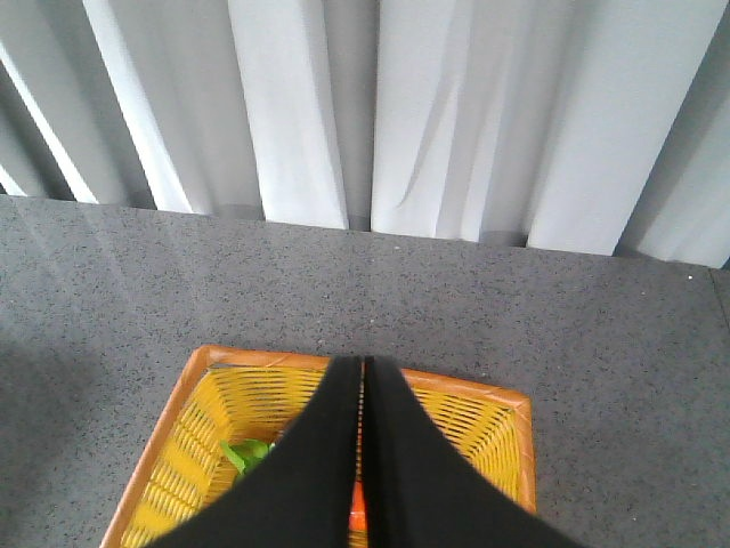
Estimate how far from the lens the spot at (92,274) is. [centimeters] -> 62.3
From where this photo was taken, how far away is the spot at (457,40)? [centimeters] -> 45.5
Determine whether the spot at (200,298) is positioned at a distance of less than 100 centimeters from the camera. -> Yes
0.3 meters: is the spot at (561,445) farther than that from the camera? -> Yes
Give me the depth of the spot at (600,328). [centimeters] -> 57.9
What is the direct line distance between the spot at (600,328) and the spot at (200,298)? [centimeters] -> 41.9
